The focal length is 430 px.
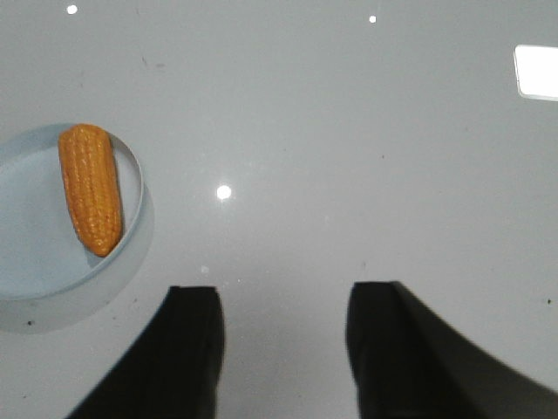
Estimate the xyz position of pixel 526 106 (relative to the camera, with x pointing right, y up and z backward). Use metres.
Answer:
(0.267, 0.100, -0.463)

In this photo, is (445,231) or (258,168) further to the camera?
(258,168)

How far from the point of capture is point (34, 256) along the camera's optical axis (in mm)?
393

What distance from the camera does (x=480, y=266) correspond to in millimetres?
375

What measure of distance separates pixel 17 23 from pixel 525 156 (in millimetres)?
625

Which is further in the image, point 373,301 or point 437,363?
point 373,301

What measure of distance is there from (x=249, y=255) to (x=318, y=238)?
0.212ft

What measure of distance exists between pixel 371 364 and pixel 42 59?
0.569m

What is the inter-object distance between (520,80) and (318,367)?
382mm

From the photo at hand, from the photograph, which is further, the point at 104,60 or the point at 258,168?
the point at 104,60

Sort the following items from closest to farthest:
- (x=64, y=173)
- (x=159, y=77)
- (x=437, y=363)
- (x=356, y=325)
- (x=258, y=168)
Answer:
(x=437, y=363), (x=356, y=325), (x=64, y=173), (x=258, y=168), (x=159, y=77)

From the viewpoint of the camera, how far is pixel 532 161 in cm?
42.7

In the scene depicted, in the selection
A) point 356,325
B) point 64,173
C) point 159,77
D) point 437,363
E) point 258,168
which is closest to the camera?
point 437,363

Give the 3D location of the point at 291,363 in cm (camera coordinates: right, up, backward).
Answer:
(1.2, -13.0, -34.1)

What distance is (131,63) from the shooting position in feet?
1.694

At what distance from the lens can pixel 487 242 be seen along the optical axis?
38.6 cm

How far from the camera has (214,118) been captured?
0.470 meters

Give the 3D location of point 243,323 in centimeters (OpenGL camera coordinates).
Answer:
(-2.7, -10.3, -35.7)

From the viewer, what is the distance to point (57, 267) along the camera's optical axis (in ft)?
1.268

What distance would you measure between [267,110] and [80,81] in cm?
22.4

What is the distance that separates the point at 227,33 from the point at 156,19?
0.097 m

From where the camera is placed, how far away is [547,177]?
16.44 inches

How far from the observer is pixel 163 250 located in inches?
15.45
